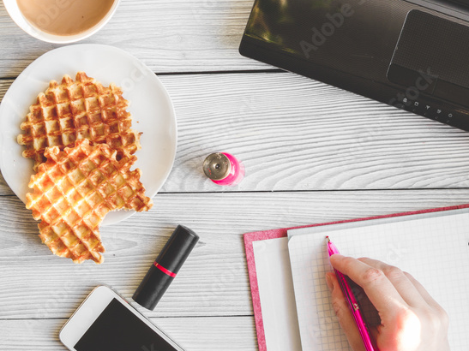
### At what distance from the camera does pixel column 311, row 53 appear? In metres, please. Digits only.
0.588

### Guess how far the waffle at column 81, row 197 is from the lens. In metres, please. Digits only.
0.614

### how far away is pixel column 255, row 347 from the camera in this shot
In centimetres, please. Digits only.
63.5

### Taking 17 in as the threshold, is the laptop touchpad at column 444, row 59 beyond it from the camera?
Yes.

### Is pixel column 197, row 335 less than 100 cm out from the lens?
Yes.

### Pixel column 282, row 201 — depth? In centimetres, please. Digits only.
63.7

